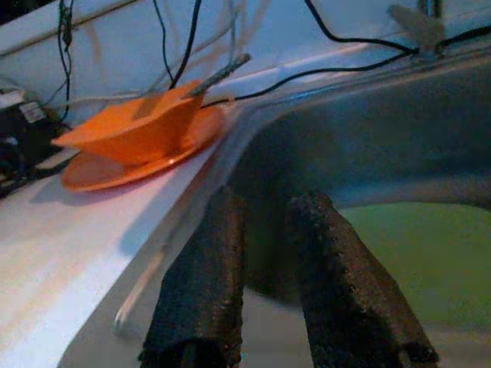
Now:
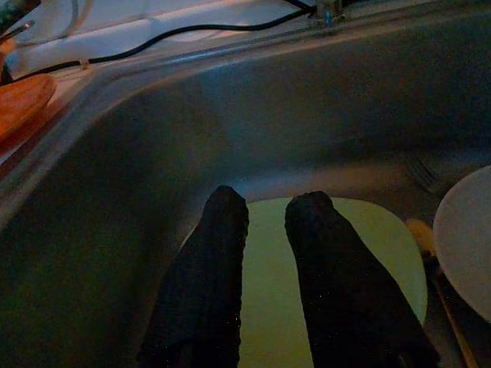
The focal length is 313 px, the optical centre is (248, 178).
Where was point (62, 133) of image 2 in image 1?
[239, 141]
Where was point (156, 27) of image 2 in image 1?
[284, 72]
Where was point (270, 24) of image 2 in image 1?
[376, 65]
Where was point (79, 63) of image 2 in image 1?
[228, 100]
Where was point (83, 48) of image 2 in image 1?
[232, 90]
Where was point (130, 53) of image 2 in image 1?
[265, 91]
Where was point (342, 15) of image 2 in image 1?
[442, 54]
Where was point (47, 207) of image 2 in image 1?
[239, 183]
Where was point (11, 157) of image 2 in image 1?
[213, 154]
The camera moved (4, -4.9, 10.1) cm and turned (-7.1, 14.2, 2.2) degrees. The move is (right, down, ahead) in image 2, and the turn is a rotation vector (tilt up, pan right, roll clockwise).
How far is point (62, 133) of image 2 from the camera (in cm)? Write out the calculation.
Same point in image 1: (239, 141)
Lens distortion: small
Without the rotation = (239, 141) rotated by (7.1, -14.2, -2.2) degrees = (156, 100)
Disparity in x = 156 - 62 = 94 px
Pixels from centre = 156 - 248 = -92 px
Depth = (focal length * move right - pixels from centre * move ahead) / disparity = (313 * 4 - (-92) * 10.1) / 94 = (1252 - (-929.2)) / 94 = 2181.2 / 94 = 23.2 cm
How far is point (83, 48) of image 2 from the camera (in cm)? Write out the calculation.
Same point in image 1: (232, 90)
Lens distortion: small
Without the rotation = (232, 90) rotated by (7.1, -14.2, -2.2) degrees = (144, 43)
Disparity in x = 144 - 83 = 61 px
Pixels from centre = 144 - 248 = -104 px
Depth = (focal length * move right - pixels from centre * move ahead) / disparity = (313 * 4 - (-104) * 10.1) / 61 = (1252 - (-1050.4)) / 61 = 2302.4 / 61 = 37.7 cm
